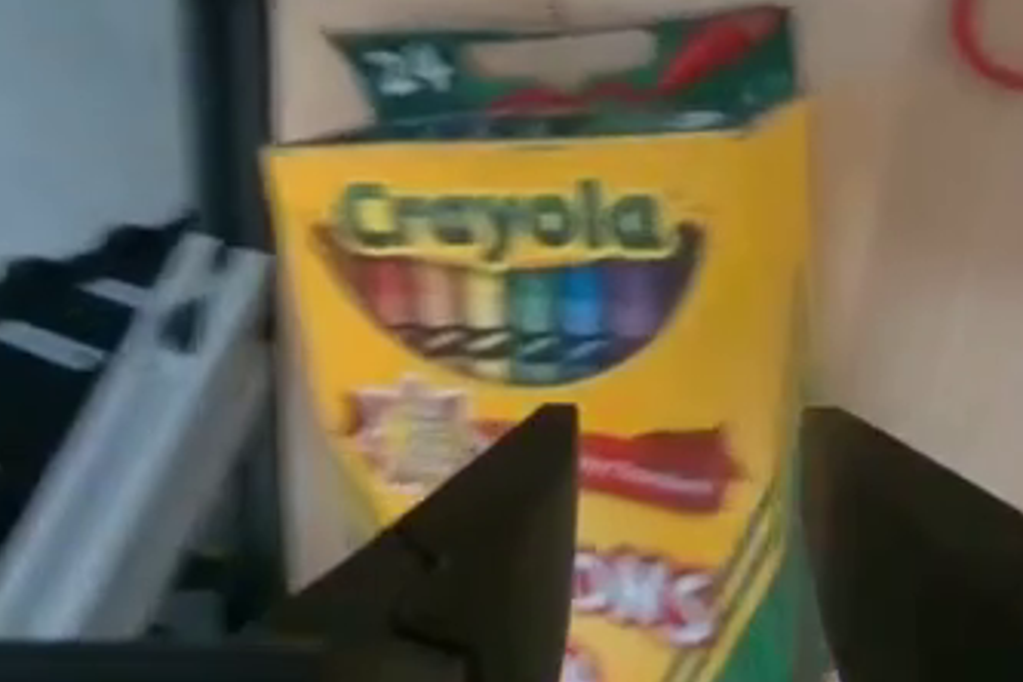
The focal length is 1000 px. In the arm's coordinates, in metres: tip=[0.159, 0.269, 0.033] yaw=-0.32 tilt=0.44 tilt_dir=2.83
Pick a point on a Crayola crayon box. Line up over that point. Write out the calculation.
Crayola crayon box: pixel (668, 385)
Going straight down, the gripper lands at: (768, 359)
Gap right in the image: about -0.012 m
Gap up in the image: about -0.004 m
Image right, in the arm's axes = (cos(yaw), sin(yaw)) = (cos(-0.32), sin(-0.32)) = (0.949, -0.315)
Image up, in the arm's axes = (-sin(yaw), cos(yaw)) = (0.315, 0.949)
Move = gap right * image right + gap up * image up = -0.012 * (0.949, -0.315) + (-0.004) * (0.315, 0.949) = (-0.013, 0.000) m
Goal = tip + move = (0.159, 0.269) + (-0.013, 0.000) = (0.146, 0.269) m
Length of the move = sqrt((-0.013)^2 + 0.000^2) = 0.013 m
Lined up before the move (within 0.02 m)? 0.013 < 0.02, so yes
